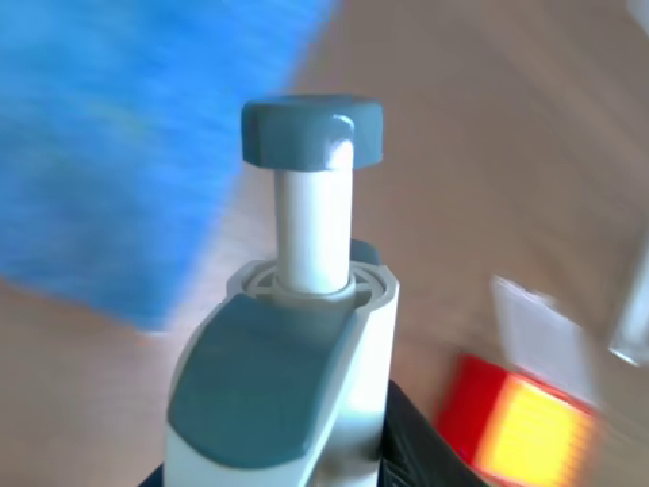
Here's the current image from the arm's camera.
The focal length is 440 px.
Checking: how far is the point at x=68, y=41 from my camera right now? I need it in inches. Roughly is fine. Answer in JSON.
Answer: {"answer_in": 10}
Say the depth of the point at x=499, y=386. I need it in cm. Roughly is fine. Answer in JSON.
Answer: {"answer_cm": 36}
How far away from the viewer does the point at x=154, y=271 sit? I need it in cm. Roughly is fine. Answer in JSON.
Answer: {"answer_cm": 28}
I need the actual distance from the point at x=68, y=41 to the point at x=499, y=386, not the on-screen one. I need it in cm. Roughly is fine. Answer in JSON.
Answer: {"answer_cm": 39}
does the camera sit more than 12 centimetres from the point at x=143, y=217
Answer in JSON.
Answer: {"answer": true}
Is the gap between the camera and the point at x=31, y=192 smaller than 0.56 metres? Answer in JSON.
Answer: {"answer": true}
